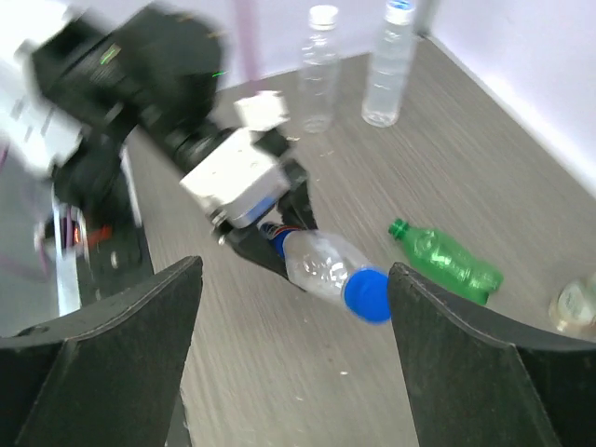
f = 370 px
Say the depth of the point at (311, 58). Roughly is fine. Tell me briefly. The camera sees the point at (311, 58) at a depth of 54 centimeters.
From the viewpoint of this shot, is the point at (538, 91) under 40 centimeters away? no
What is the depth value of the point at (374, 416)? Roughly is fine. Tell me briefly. The distance from the camera to the point at (374, 416) is 42 centimeters.
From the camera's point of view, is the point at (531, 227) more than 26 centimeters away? yes
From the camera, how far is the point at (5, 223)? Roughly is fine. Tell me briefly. The point at (5, 223) is at a depth of 56 centimeters.
